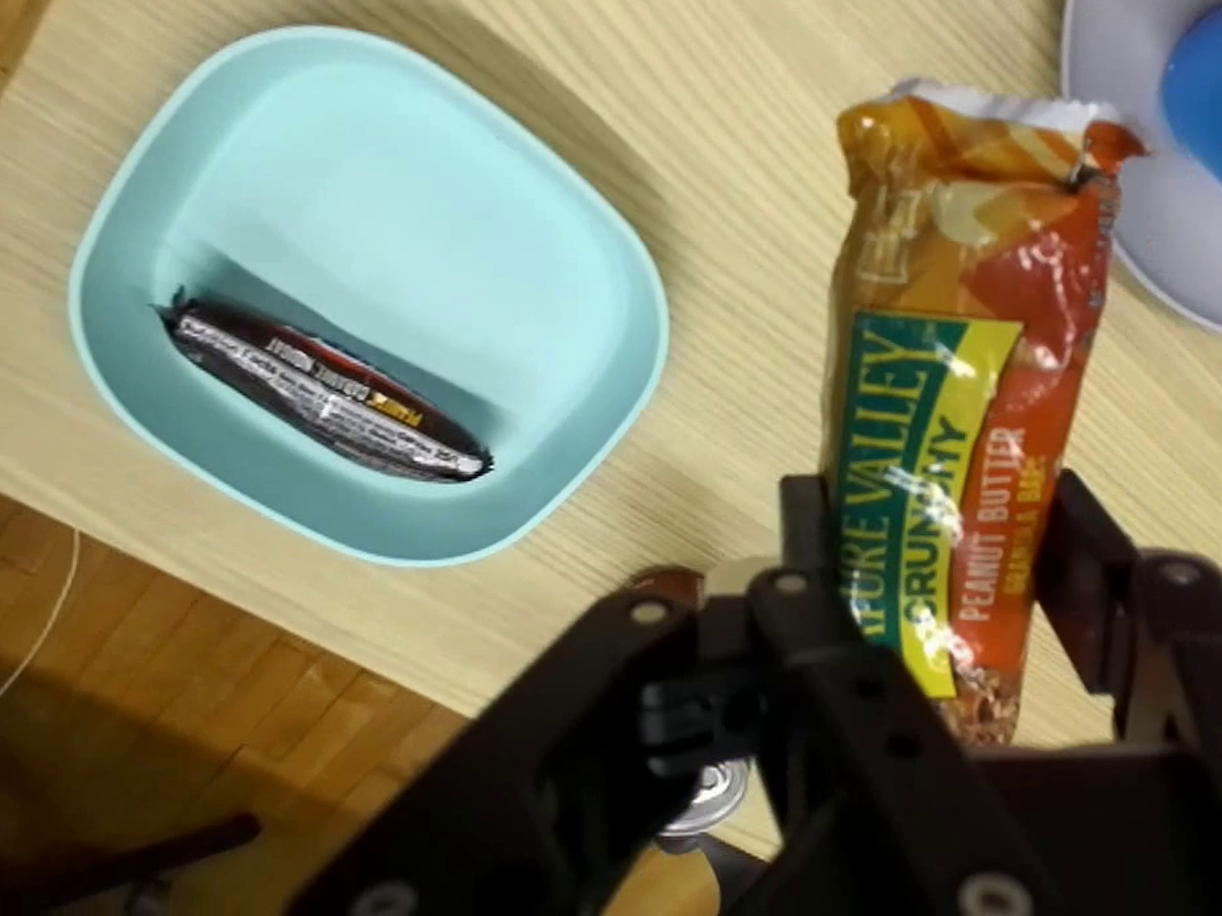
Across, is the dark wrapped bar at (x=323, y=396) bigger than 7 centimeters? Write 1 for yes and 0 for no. 0
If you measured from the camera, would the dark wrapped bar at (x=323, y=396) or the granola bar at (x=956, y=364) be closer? the granola bar
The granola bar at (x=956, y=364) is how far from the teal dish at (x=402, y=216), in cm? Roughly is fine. 28 centimeters
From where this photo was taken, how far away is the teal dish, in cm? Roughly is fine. 36 centimeters
